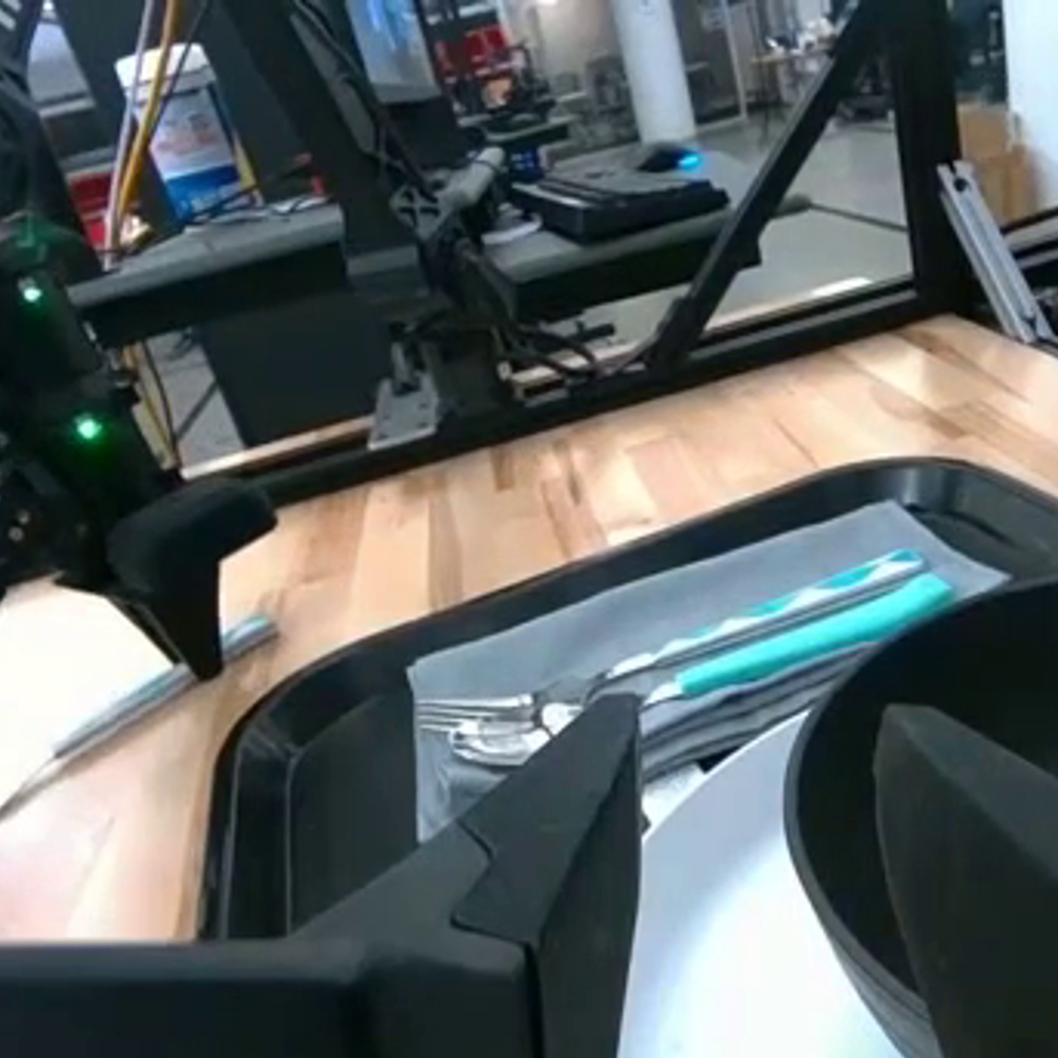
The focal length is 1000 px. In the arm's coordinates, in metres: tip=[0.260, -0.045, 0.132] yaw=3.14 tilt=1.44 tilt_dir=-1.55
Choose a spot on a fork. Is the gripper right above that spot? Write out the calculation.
Fork: pixel (491, 741)
Going straight down, the gripper lands: below the picture
Gap right in the picture ≈ -0.109 m
Gap up in the picture ≈ 0.211 m
Picture right, in the arm's axes = (cos(yaw), sin(yaw)) = (cos(3.14), sin(3.14)) = (-1.000, 0.002)
Picture up, in the arm's axes = (-sin(yaw), cos(yaw)) = (-0.002, -1.000)
Move = gap right * picture right + gap up * picture up = -0.109 * (-1.000, 0.002) + 0.211 * (-0.002, -1.000) = (0.109, -0.211) m
Goal = tip + move = (0.260, -0.045) + (0.109, -0.211) = (0.369, -0.256) m
Length of the move = sqrt(0.109^2 + (-0.211)^2) = 0.237 m
Lined up (within 0.02 m)? 0.237 >= 0.02, so no
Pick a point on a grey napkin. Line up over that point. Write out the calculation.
Grey napkin: pixel (621, 621)
Going straight down, the gripper lands: below the picture
Gap right in the picture ≈ -0.063 m
Gap up in the picture ≈ 0.281 m
Picture right, in the arm's axes = (cos(yaw), sin(yaw)) = (cos(3.14), sin(3.14)) = (-1.000, 0.002)
Picture up, in the arm's axes = (-sin(yaw), cos(yaw)) = (-0.002, -1.000)
Move = gap right * picture right + gap up * picture up = -0.063 * (-1.000, 0.002) + 0.281 * (-0.002, -1.000) = (0.062, -0.281) m
Goal = tip + move = (0.260, -0.045) + (0.062, -0.281) = (0.322, -0.326) m
Length of the move = sqrt(0.062^2 + (-0.281)^2) = 0.288 m
Lined up before the move (within 0.02 m)? 0.288 >= 0.02, so no
